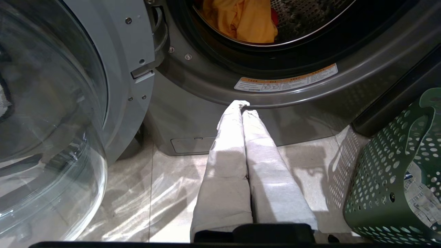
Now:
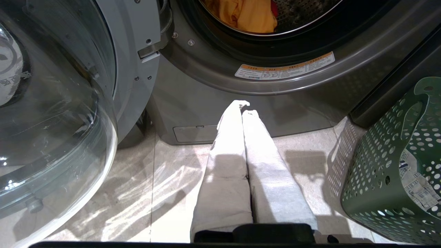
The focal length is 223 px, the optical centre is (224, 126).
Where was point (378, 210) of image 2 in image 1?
[383, 226]
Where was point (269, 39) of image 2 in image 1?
[270, 49]
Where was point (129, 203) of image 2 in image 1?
[126, 217]
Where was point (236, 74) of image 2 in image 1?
[235, 87]
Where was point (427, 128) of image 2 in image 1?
[432, 139]
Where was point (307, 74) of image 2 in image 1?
[309, 85]
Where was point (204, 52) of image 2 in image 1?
[201, 66]
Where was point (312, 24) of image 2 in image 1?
[314, 34]
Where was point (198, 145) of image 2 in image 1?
[197, 155]
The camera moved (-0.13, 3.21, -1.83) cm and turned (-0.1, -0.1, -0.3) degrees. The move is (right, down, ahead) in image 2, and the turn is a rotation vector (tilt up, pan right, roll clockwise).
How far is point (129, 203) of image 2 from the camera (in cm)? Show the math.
Same point in image 1: (126, 217)
Lens distortion: small
Corrected for the turn = (126, 217) rotated by (0.1, 0.1, 0.3) degrees = (126, 216)
Shift in y = 216 - 203 = 13 px
Pixels from centre = 216 - 126 = 90 px
Depth = (focal length * move down - pixels from centre * move ahead) / shift = (223 * 3.21 - 90 * (-1.83)) / 13 = (715.83 - (-164.7)) / 13 = 880.53 / 13 = 67.7 cm
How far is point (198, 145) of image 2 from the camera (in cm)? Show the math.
Same point in image 1: (197, 155)
Lens distortion: small
Corrected for the turn = (197, 155) rotated by (0.1, 0.1, 0.3) degrees = (197, 154)
Shift in y = 154 - 145 = 9 px, too small to triangulate
Estimated depth ≈ 76.7 cm
